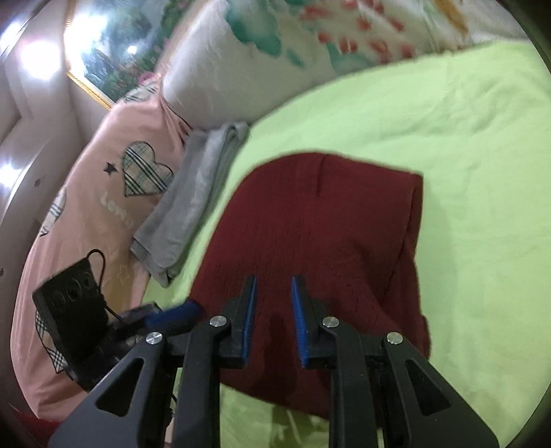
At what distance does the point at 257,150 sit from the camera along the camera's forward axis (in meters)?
0.491

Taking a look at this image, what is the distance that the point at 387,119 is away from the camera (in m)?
0.262

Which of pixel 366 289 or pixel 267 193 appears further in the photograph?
pixel 267 193

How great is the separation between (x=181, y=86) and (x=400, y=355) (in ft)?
2.450

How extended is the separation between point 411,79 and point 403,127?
0.131m

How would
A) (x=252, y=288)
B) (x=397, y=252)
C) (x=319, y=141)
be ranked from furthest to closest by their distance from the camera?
(x=319, y=141), (x=397, y=252), (x=252, y=288)

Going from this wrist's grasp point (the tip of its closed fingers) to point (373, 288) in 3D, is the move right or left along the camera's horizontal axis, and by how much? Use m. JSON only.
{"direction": "right", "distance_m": 0.074}

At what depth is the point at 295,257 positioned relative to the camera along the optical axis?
0.184 m

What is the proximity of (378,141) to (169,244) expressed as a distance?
522mm

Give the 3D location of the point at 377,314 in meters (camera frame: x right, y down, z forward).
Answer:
(0.068, 0.057, 0.120)

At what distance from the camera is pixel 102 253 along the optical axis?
44.8cm

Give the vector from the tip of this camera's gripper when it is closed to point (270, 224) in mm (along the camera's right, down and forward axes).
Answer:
(-5, -40, 92)

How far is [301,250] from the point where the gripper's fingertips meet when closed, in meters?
0.064

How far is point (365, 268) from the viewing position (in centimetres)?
15.4

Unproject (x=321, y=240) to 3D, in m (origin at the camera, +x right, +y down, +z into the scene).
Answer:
(0.042, 0.011, 0.184)

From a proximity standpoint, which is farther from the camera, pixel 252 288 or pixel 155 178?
pixel 155 178

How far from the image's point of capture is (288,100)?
0.472 m

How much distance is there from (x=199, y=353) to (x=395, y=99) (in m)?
0.393

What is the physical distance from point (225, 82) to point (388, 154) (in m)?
0.464

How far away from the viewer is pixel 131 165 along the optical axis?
543 mm

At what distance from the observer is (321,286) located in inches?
6.05

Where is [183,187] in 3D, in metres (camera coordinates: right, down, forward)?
(-0.286, -0.125, 0.622)

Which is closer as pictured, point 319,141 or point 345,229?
point 345,229

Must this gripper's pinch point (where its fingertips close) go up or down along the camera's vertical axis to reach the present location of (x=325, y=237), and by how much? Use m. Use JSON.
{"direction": "up", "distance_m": 0.028}

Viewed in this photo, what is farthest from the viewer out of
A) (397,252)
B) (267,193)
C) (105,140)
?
(105,140)

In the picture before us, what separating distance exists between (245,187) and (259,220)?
0.064 m

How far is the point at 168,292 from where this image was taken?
0.464 m
